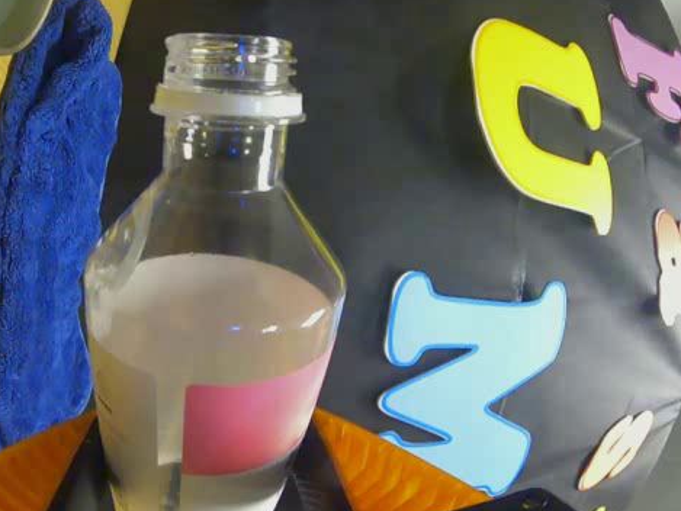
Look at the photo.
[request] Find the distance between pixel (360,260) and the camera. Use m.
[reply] 0.528 m
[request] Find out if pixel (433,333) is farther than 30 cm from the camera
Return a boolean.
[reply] true
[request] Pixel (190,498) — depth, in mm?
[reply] 98 mm
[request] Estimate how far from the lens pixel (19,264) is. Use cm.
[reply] 19.7 cm
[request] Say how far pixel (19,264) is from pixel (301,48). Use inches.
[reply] 17.8 in
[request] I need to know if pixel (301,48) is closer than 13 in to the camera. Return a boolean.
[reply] false
